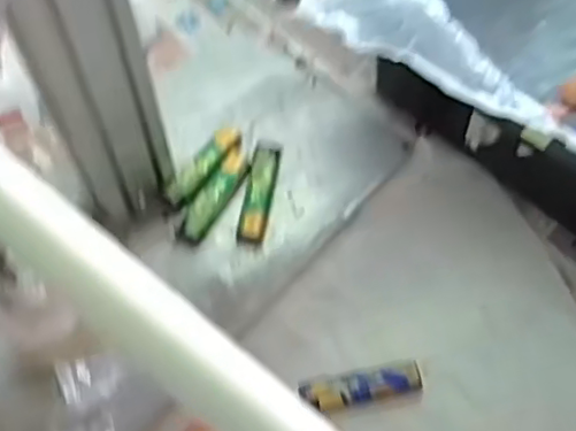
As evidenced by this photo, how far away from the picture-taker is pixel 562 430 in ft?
1.485

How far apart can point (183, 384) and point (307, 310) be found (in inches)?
12.52

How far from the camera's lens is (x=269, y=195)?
521 mm

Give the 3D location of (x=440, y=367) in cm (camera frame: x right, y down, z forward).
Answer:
(10.3, 10.2, 47.3)

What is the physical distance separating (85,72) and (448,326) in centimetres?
29.0

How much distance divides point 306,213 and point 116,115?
16.1cm

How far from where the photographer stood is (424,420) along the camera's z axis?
45.6cm

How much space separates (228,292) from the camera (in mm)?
497

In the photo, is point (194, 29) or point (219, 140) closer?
point (219, 140)

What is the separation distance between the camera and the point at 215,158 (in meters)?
0.537

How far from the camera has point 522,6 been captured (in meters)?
0.609

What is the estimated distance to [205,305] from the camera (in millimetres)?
492

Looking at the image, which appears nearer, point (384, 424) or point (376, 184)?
point (384, 424)

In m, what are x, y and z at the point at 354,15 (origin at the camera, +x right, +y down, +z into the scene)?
(0.045, -0.136, 0.476)

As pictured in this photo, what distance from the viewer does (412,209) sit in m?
0.529

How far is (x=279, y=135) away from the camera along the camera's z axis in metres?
0.559

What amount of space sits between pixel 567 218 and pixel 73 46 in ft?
1.177

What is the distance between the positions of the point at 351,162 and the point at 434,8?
5.34 inches

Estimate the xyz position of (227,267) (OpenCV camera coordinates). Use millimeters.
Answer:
(-44, 37, 505)

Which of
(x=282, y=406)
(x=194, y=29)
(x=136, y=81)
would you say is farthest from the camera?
(x=194, y=29)

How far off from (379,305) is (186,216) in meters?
0.153

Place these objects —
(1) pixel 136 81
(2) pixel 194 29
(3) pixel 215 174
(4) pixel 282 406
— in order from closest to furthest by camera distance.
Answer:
(4) pixel 282 406 → (1) pixel 136 81 → (3) pixel 215 174 → (2) pixel 194 29

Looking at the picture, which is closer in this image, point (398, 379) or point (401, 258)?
point (398, 379)
